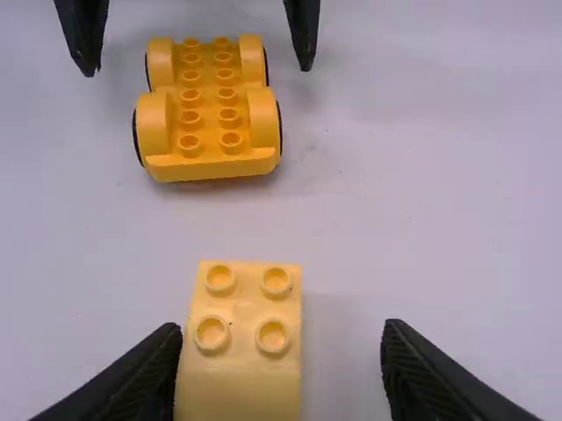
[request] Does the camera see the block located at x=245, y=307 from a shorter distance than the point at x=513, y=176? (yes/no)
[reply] Yes.
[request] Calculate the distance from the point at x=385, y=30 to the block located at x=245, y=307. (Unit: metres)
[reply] About 0.246 m.
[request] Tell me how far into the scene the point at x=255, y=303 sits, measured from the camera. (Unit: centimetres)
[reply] About 9.4 cm.
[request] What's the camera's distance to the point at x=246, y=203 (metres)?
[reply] About 0.147 m.
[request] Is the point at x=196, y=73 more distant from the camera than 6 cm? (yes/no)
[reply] Yes.
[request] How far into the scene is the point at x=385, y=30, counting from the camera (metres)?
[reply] About 0.255 m.
